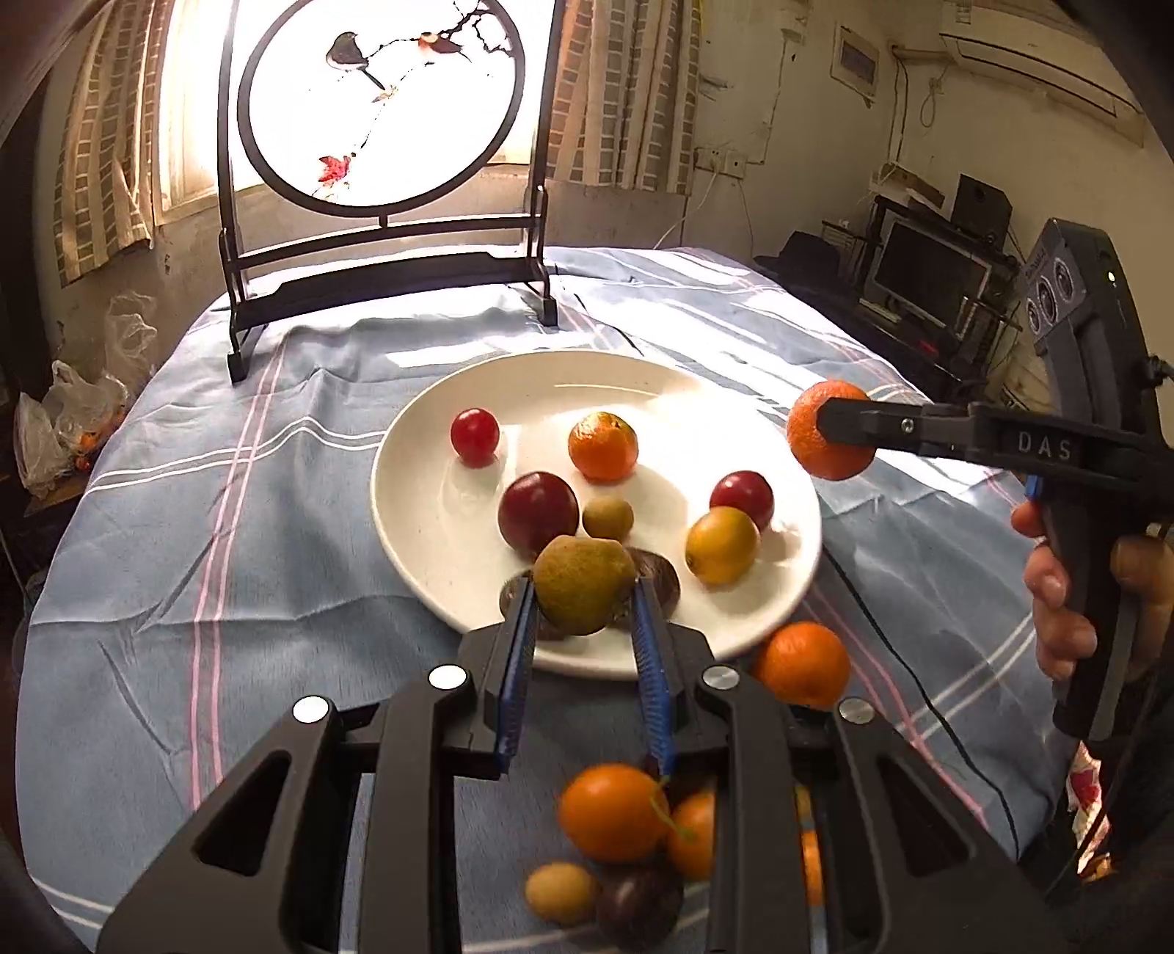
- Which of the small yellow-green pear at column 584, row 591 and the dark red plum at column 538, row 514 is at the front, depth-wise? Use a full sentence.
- In this photo, of the small yellow-green pear at column 584, row 591 and the dark red plum at column 538, row 514, the one closer to the camera is the small yellow-green pear.
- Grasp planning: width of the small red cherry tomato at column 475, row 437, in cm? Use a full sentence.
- A grasp on the small red cherry tomato at column 475, row 437 requires a jaw opening of about 3.0 cm.
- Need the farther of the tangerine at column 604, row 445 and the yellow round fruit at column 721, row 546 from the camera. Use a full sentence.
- Of the tangerine at column 604, row 445 and the yellow round fruit at column 721, row 546, the one sitting further away is the tangerine.
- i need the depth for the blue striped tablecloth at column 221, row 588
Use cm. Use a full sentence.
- The camera is separated from the blue striped tablecloth at column 221, row 588 by 18.5 cm.
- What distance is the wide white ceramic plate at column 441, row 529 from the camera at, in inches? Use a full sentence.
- The wide white ceramic plate at column 441, row 529 has a depth from the camera of 9.2 in.
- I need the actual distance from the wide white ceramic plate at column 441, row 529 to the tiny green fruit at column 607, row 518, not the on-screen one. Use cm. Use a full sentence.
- The estimated distance from the tiny green fruit at column 607, row 518 to the wide white ceramic plate at column 441, row 529 is 8.9 cm.
